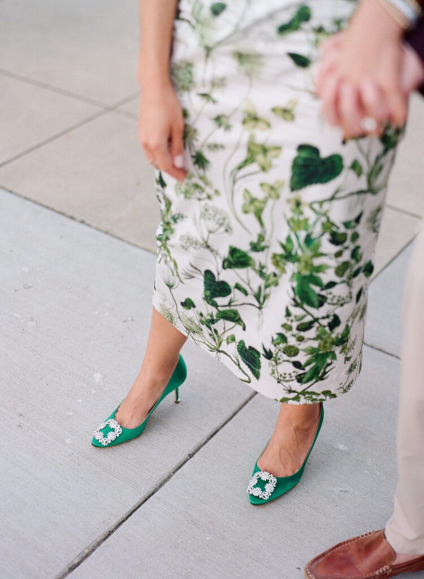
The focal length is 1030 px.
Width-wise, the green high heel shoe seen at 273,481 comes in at 0.08 m.
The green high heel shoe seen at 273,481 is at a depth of 1.78 m.
